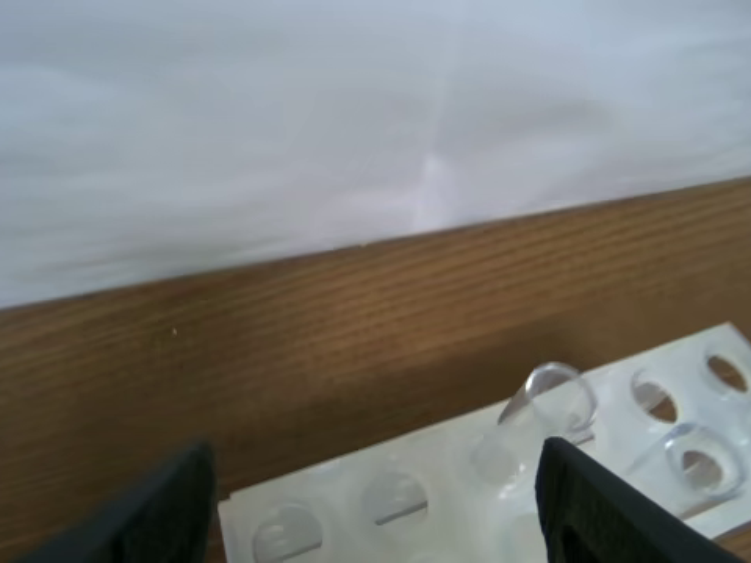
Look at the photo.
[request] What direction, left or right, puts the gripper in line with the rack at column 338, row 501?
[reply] left
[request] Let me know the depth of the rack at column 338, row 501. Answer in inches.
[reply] 5.2
